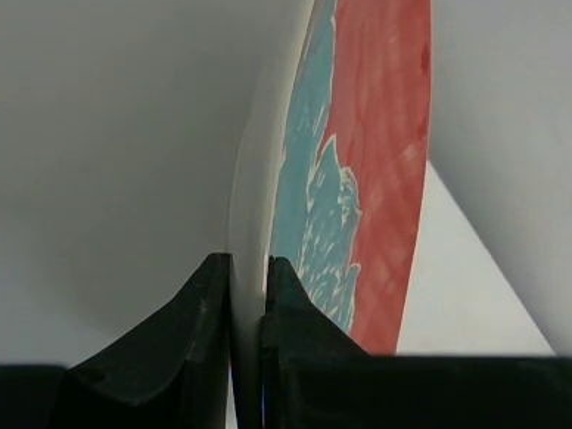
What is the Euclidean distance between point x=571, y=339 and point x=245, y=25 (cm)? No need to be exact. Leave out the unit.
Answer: 82
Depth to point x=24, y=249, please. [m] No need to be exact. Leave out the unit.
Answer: 0.15
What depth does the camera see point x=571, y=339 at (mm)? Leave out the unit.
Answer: 857
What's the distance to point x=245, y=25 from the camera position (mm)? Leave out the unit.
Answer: 216
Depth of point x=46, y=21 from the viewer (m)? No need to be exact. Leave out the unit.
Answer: 0.15
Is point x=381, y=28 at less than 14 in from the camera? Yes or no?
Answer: Yes
